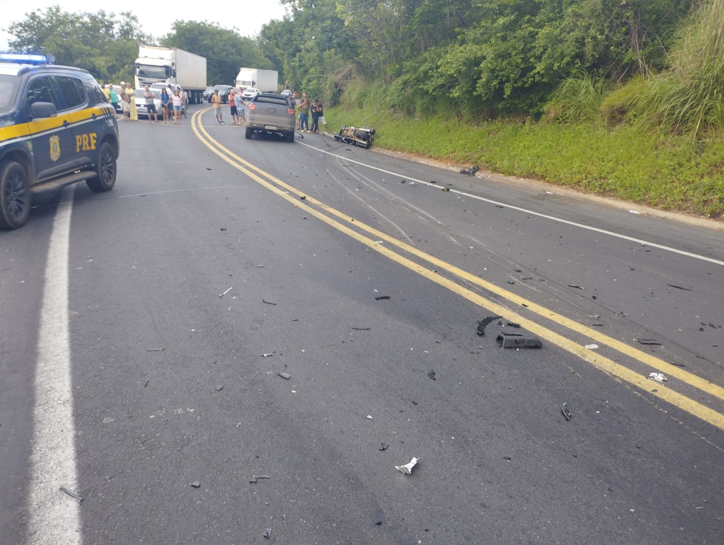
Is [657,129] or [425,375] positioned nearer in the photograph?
[425,375]

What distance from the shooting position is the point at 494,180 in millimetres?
15992

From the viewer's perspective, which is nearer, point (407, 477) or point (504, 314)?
point (407, 477)

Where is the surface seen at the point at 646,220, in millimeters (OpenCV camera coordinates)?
(5354, -975, 10914)

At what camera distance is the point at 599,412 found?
4.00m

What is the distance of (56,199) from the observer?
982 centimetres

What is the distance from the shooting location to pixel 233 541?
281cm

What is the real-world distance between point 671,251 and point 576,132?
881cm

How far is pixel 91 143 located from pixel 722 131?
12967 mm

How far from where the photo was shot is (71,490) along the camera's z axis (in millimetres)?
3090

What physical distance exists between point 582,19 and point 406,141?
830 centimetres

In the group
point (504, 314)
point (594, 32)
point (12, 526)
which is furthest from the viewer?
point (594, 32)

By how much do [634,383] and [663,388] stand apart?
20 centimetres

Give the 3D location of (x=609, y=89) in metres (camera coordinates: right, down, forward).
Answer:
(7.20, -5.33, 16.88)

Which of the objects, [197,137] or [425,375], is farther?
[197,137]

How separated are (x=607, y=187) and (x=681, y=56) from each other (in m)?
3.94

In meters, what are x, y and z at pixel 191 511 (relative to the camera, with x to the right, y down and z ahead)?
(-0.87, 1.23, 2.97)

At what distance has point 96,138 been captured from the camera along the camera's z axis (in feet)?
32.9

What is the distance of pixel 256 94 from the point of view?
22828 mm

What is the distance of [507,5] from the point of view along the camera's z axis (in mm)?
19109

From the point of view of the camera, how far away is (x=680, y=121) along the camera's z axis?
13.8 metres

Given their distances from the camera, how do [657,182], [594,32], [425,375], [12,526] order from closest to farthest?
[12,526] < [425,375] < [657,182] < [594,32]

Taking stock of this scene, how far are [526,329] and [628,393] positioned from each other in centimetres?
120
